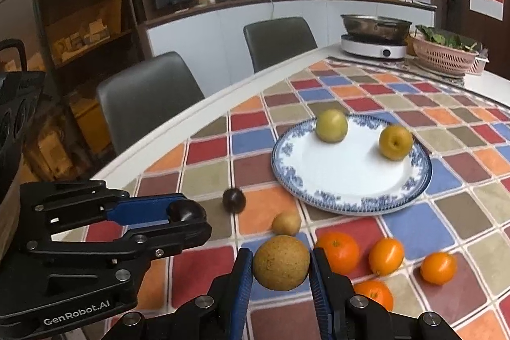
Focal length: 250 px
depth at the orange located at column 340, row 248 ... 19.7 cm
the tan round fruit located at column 282, row 260 vs the blue-rimmed white plate farther ... the blue-rimmed white plate
the tan round fruit located at column 282, row 260 width (real) ... 2.5 cm
depth reading for the dark fruit located at column 233, row 199 ... 26.9 cm
